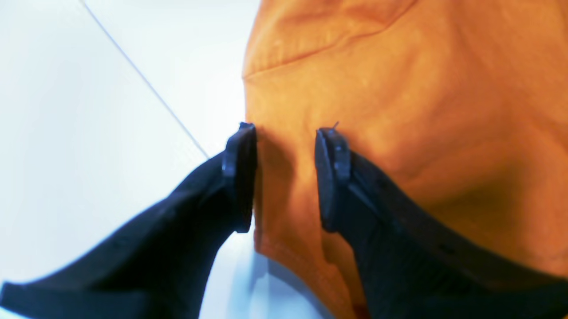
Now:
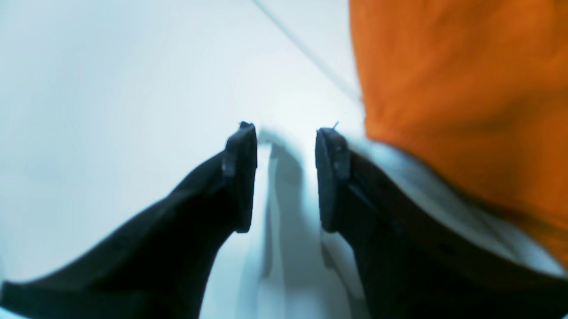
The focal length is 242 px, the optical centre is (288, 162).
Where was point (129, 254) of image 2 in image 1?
on the gripper
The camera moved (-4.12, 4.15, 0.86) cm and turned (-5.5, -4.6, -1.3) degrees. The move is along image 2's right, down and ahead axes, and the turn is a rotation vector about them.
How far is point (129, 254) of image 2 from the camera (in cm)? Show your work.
Same point in image 1: it moves with the camera, so can't triangulate
Depth by eye: about 5.3 cm
